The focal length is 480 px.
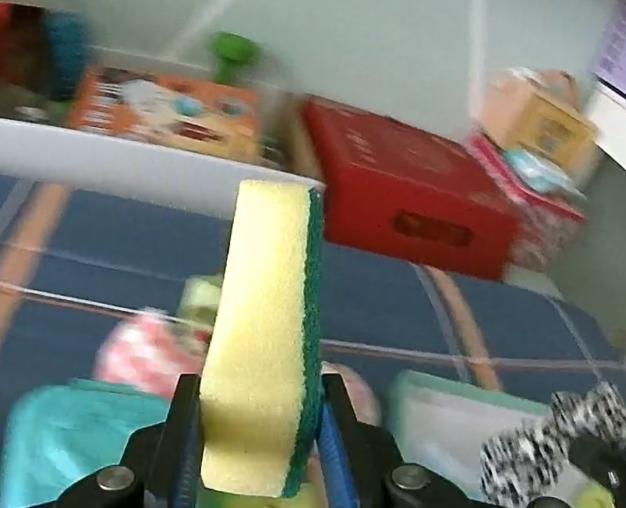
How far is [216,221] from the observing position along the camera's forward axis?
478 millimetres

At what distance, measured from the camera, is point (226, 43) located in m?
0.658

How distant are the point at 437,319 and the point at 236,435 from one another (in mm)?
406

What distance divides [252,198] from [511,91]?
2.603 ft

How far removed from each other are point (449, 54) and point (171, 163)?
56.2 cm

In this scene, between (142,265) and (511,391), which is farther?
(511,391)

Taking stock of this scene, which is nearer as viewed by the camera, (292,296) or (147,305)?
(292,296)

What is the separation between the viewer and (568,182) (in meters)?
0.770

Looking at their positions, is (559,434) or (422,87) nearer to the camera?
(559,434)

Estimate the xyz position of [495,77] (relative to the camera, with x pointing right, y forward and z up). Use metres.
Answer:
(0.353, 0.821, 0.332)

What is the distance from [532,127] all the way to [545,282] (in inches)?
11.55

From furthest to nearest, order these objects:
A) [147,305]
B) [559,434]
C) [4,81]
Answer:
[4,81], [147,305], [559,434]

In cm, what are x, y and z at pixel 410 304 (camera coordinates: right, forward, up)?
(10.2, 49.1, -5.2)

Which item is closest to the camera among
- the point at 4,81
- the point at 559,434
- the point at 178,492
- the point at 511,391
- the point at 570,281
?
the point at 178,492

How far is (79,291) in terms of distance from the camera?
0.334 meters

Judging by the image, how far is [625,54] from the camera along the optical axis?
73.9 centimetres

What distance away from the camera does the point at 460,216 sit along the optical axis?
2.208 feet

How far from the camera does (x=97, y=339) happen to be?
309 millimetres

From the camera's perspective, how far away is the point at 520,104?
2.482 ft

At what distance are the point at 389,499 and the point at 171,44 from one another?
759 mm

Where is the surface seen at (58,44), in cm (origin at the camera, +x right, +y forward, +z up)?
(-36.5, 58.3, 31.5)

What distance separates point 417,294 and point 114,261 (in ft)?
1.018

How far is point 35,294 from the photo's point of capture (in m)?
0.313
